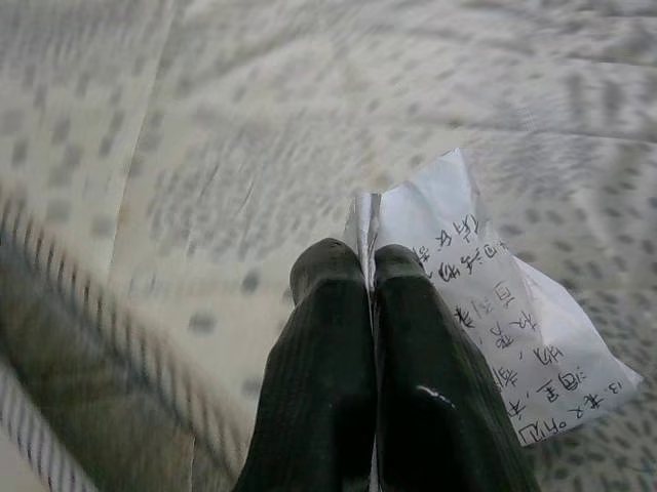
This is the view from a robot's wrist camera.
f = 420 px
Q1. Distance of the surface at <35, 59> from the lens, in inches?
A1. About 7.5 inches.

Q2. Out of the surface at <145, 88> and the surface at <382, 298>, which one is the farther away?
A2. It's the surface at <145, 88>.

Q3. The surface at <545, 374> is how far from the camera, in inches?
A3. Roughly 4.4 inches.

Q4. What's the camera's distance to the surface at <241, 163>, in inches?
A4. It's about 6.7 inches away.

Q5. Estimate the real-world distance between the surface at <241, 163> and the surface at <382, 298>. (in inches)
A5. Somewhere around 4.5 inches.

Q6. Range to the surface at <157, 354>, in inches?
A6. 4.7 inches from the camera.

